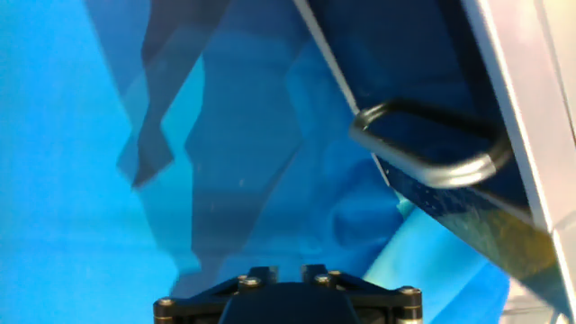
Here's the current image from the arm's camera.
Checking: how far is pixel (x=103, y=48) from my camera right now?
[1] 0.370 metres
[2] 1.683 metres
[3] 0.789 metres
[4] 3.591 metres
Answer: 1
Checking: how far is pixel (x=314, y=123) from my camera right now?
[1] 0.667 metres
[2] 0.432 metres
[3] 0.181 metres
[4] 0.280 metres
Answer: 2
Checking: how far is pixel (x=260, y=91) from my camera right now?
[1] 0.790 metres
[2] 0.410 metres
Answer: 2
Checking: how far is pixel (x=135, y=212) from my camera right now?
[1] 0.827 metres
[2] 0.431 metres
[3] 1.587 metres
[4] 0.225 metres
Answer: 2
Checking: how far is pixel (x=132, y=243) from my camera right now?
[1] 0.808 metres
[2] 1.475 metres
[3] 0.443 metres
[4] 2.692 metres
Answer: 3
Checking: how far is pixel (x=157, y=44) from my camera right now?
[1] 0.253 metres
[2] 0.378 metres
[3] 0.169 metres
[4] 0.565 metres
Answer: 2
